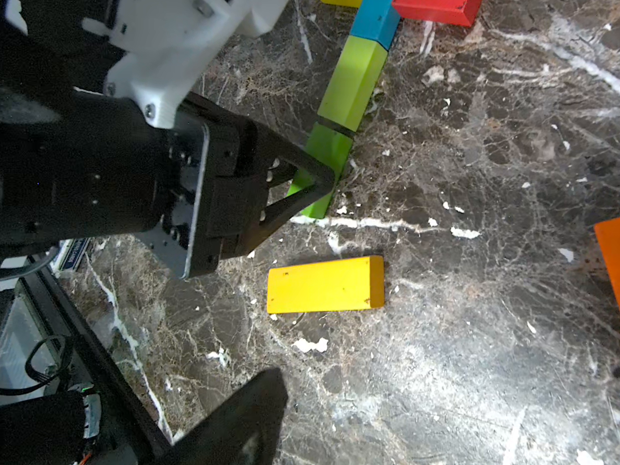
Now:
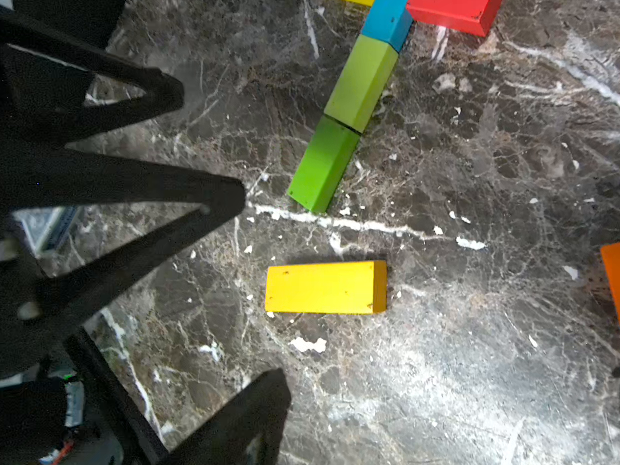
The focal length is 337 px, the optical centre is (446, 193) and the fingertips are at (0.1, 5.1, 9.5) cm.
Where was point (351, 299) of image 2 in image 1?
[348, 296]
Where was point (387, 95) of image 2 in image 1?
[378, 93]
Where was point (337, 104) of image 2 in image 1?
[329, 105]
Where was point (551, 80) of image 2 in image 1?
[538, 63]
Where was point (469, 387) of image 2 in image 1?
[469, 379]
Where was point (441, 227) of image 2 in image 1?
[435, 219]
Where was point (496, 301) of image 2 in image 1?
[493, 289]
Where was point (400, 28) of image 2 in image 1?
[387, 26]
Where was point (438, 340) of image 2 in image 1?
[437, 332]
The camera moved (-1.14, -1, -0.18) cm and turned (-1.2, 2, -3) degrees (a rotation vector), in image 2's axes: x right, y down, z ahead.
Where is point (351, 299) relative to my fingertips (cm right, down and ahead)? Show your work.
Match in image 1: (348, 296)
Lens distortion: small
Without the rotation = (348, 296) rotated by (1.2, -2, 3) degrees = (331, 284)
Parallax in x = 331 - 351 = -20 px
Pixels from centre = 331 - 446 = -115 px
Depth = (focal length * move right - pixels from centre * move ahead) / parallax = (337 * (-1.14) - (-115) * (-0.18)) / (-20) = (-384.18 - 20.7) / (-20) = -404.88 / (-20) = 20.2 cm
Right of the camera ≈ -5.7 cm
Down from the camera ≈ 5.9 cm
From the fingertips = (right, down, depth) - fingertips = (-5.7, 5.9, 20.2) - (0.1, 5.1, 9.5) = (-5.8, 0.8, 10.7) cm
Would closing now pinch that exact spot? no
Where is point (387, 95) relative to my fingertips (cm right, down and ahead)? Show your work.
Match in image 1: (378, 93)
Lens distortion: small
Without the rotation = (378, 93) rotated by (1.2, -2, 3) degrees = (371, 81)
Parallax in x = 371 - 387 = -16 px
Pixels from centre = 371 - 446 = -75 px
Depth = (focal length * move right - pixels from centre * move ahead) / parallax = (337 * (-1.14) - (-75) * (-0.18)) / (-16) = (-384.18 - 13.5) / (-16) = -397.68 / (-16) = 24.9 cm
Right of the camera ≈ -4.4 cm
Down from the camera ≈ -6.8 cm
From the fingertips = (right, down, depth) - fingertips = (-4.4, -6.8, 24.9) - (0.1, 5.1, 9.5) = (-4.5, -11.9, 15.4) cm
Would closing now pinch that exact spot? no
